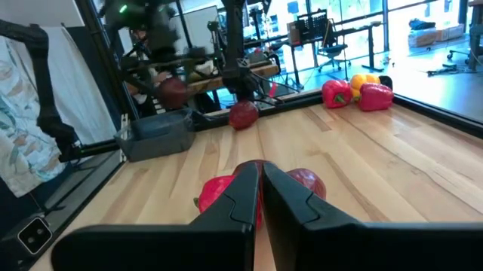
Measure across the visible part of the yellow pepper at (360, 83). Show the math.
Real span ~ 7.1 cm
Opposite edges: (351, 91), (372, 74)
Span in pixels = sqrt((372 - 351)**2 + (91 - 74)**2) = 27 px
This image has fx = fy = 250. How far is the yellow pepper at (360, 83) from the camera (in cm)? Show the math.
Distance = focal length * real span / span in pixels = 250 * 7.1 / 27 = 65.7 cm
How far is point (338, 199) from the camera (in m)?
0.347
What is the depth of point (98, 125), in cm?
298.6
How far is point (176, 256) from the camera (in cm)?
3.6
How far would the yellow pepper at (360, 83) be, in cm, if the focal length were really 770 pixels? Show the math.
Distance = focal length * real span / span in pixels = 770 * 7.1 / 27 = 202.5 cm
